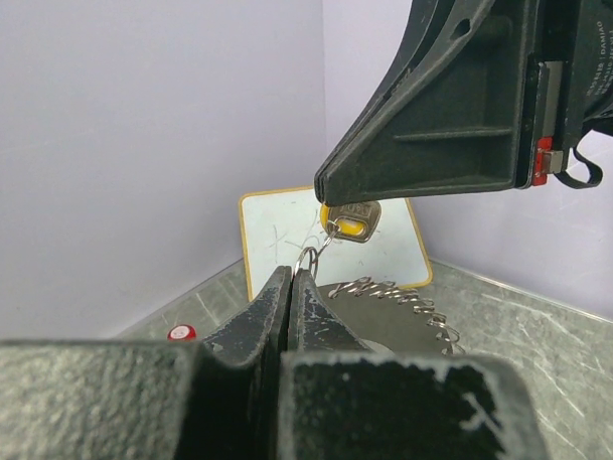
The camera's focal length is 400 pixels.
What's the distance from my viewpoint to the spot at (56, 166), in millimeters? About 498 mm
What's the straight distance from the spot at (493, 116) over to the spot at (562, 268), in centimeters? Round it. About 60 cm
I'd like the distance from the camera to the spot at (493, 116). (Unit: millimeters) About 161 mm
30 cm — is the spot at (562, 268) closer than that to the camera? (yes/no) No
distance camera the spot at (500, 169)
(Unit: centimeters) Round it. About 16 cm
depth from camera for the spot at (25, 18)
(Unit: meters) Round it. About 0.43 m
